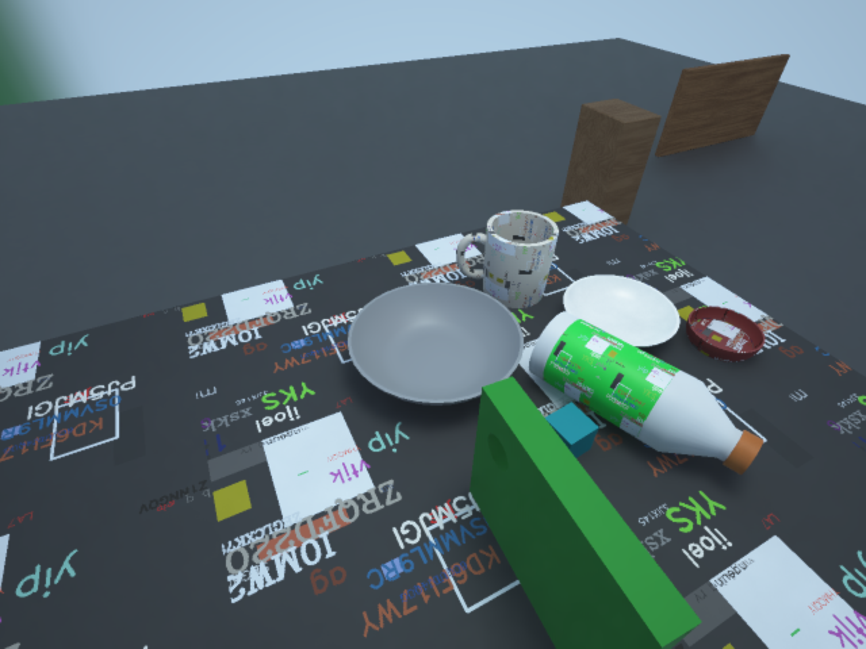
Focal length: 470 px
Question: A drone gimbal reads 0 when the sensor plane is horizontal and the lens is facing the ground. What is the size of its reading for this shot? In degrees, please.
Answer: 48

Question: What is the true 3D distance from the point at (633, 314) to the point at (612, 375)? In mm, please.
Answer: 163

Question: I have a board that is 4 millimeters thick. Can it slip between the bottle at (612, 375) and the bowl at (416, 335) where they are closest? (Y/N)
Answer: Y

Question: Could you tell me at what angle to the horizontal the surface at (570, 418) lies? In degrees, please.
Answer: 0

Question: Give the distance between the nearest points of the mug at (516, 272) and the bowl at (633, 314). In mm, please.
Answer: 23

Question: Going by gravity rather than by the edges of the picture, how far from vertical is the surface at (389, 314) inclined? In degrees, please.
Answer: 42

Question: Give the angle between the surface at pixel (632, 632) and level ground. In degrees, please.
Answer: 90

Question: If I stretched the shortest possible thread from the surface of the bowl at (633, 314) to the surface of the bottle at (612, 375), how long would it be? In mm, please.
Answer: 17

